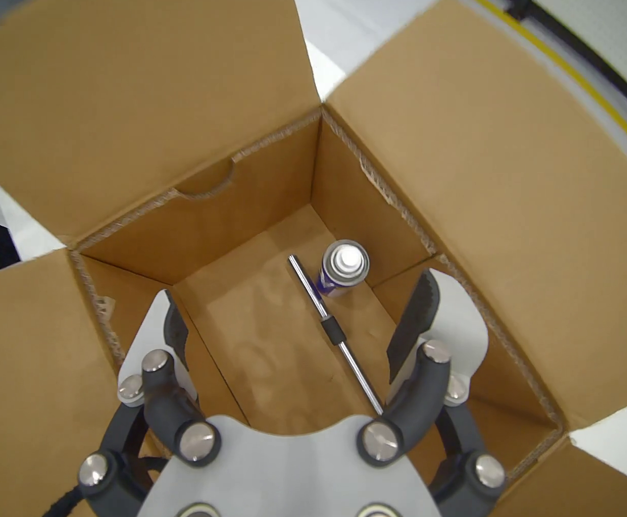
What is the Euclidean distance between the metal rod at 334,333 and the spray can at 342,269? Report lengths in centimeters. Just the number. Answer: 10.6
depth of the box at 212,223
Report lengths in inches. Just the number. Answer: 9.8
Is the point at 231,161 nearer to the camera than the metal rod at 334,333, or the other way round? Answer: point at 231,161
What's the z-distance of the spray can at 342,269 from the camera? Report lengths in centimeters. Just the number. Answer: 22.1
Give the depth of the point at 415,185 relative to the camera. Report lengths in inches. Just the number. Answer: 7.1
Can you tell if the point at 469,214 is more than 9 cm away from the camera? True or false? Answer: true
